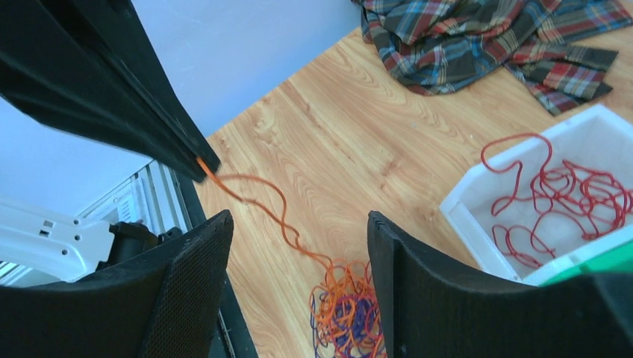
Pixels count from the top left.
[INFO] the white plastic bin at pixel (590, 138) sideways correction: 29.5 cm to the right
[INFO] the white plastic bin forward separation from fingertips along the gripper's axis: 16.6 cm
